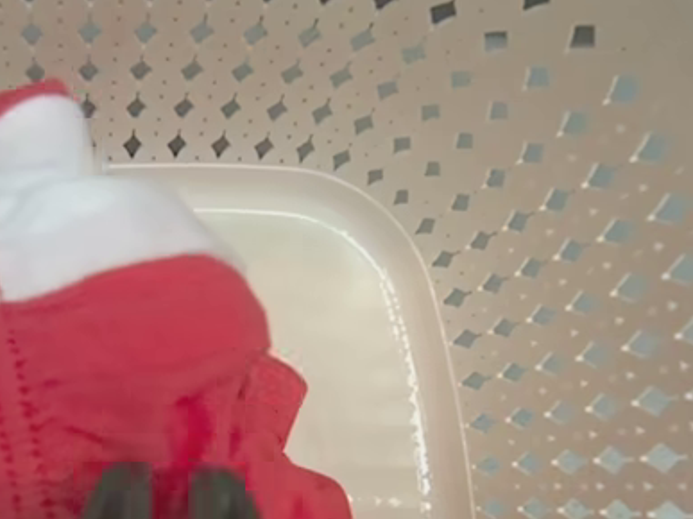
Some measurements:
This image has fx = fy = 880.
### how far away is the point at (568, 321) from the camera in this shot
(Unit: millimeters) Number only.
181

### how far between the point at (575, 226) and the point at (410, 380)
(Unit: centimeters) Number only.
6.6

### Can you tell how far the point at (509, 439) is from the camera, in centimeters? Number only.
19.6

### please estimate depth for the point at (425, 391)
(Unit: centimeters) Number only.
22.3

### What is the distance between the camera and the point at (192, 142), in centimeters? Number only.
22.0

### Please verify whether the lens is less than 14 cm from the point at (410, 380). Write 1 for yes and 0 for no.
0

